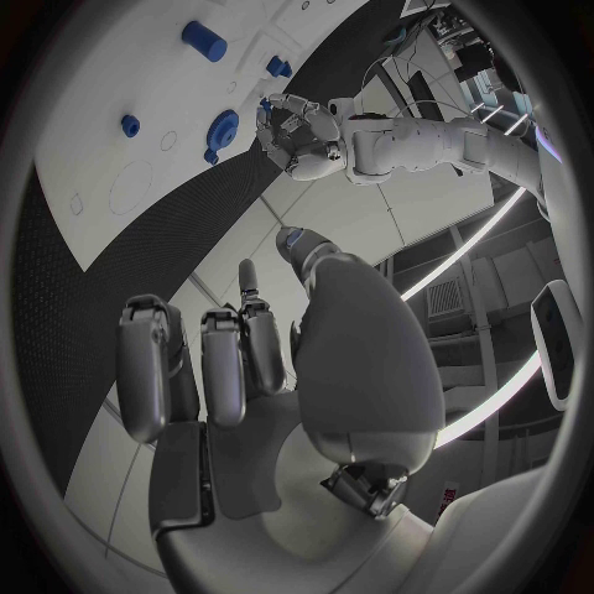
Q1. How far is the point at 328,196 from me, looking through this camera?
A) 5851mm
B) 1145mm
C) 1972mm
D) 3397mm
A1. B

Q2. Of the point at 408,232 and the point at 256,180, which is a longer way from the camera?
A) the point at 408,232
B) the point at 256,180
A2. A

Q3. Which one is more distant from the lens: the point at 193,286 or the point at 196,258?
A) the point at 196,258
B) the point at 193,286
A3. B

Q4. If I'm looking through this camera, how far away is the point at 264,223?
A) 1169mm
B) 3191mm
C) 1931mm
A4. A

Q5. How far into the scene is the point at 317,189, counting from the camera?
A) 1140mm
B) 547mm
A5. A

